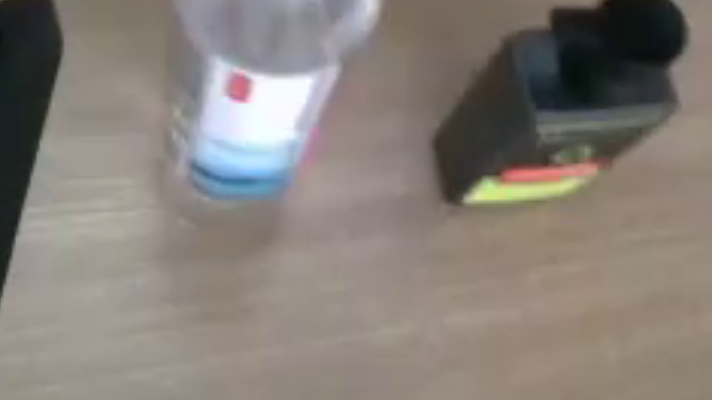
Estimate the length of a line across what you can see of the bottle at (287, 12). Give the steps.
Real size ≈ 5.6 cm
Opposite edges: (172, 9), (378, 15)
Apparent size = √((378 − 172)² + (15 − 9)²) = 206 px
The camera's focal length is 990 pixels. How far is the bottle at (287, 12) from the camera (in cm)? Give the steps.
Depth = focal length × real size ÷ apparent size = 990 × 5.6 ÷ 206 = 26.9 cm
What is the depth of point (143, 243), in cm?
39.1
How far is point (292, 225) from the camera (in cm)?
41.0
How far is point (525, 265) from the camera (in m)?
0.428
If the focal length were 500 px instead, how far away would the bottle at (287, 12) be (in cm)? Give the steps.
Depth = focal length × real size ÷ apparent size = 500 × 5.6 ÷ 206 = 13.6 cm
